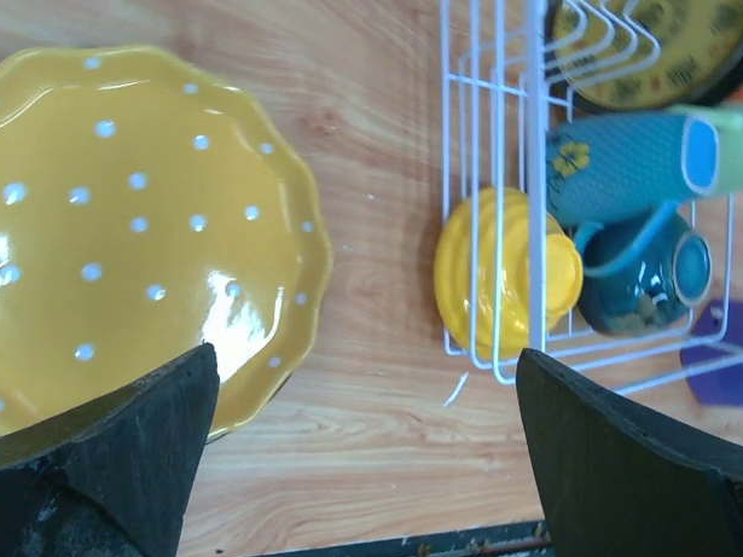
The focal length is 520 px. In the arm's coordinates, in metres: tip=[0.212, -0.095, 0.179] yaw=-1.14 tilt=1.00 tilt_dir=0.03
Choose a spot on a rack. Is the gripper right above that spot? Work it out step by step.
Rack: pixel (499, 97)
Going straight down, the gripper lands at: (217, 324)
Offset right in the picture ≈ 0.194 m
Offset up in the picture ≈ 0.159 m
Picture right, in the arm's axes = (cos(yaw), sin(yaw)) = (cos(-1.14), sin(-1.14)) = (0.418, -0.909)
Picture up, in the arm's axes = (-sin(yaw), cos(yaw)) = (0.909, 0.418)
Move = offset right × picture right + offset up × picture up = 0.194 × (0.418, -0.909) + 0.159 × (0.909, 0.418) = (0.226, -0.110) m
Goal = tip + move = (0.212, -0.095) + (0.226, -0.110) = (0.438, -0.205) m
Distance to move = √(0.226² + (-0.110)²) = 0.251 m
Lined up (within 0.02 m)? 0.251 ≥ 0.02, so no
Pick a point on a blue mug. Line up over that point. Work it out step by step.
Blue mug: pixel (631, 160)
Going straight down, the gripper lands at: (217, 324)
Offset right in the picture ≈ 0.244 m
Offset up in the picture ≈ 0.107 m
Picture right, in the arm's axes = (cos(yaw), sin(yaw)) = (cos(-1.14), sin(-1.14)) = (0.418, -0.909)
Picture up, in the arm's axes = (-sin(yaw), cos(yaw)) = (0.909, 0.418)
Move = offset right × picture right + offset up × picture up = 0.244 × (0.418, -0.909) + 0.107 × (0.909, 0.418) = (0.199, -0.177) m
Goal = tip + move = (0.212, -0.095) + (0.199, -0.177) = (0.411, -0.272) m
Distance to move = √(0.199² + (-0.177)²) = 0.266 m
Lined up to begin with (within 0.02 m)? 0.266 ≥ 0.02, so no
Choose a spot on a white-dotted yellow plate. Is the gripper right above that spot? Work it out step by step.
White-dotted yellow plate: pixel (97, 236)
Going straight down, the gripper lands at: (217, 324)
Offset right in the picture ≈ -0.058 m
Offset up in the picture ≈ 0.043 m
Picture right, in the arm's axes = (cos(yaw), sin(yaw)) = (cos(-1.14), sin(-1.14)) = (0.418, -0.909)
Picture up, in the arm's axes = (-sin(yaw), cos(yaw)) = (0.909, 0.418)
Move = offset right × picture right + offset up × picture up = -0.058 × (0.418, -0.909) + 0.043 × (0.909, 0.418) = (0.015, 0.071) m
Goal = tip + move = (0.212, -0.095) + (0.015, 0.071) = (0.227, -0.024) m
Distance to move = √(0.015² + 0.071²) = 0.073 m
Lined up (within 0.02 m)? 0.073 ≥ 0.02, so no
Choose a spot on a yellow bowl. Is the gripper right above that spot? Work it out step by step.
Yellow bowl: pixel (453, 260)
Going straight down, the gripper lands at: (217, 324)
Offset right in the picture ≈ 0.146 m
Offset up in the picture ≈ 0.040 m
Picture right, in the arm's axes = (cos(yaw), sin(yaw)) = (cos(-1.14), sin(-1.14)) = (0.418, -0.909)
Picture up, in the arm's axes = (-sin(yaw), cos(yaw)) = (0.909, 0.418)
Move = offset right × picture right + offset up × picture up = 0.146 × (0.418, -0.909) + 0.040 × (0.909, 0.418) = (0.097, -0.116) m
Goal = tip + move = (0.212, -0.095) + (0.097, -0.116) = (0.309, -0.211) m
Distance to move = √(0.097² + (-0.116)²) = 0.151 m
Lined up (within 0.02 m)? 0.151 ≥ 0.02, so no
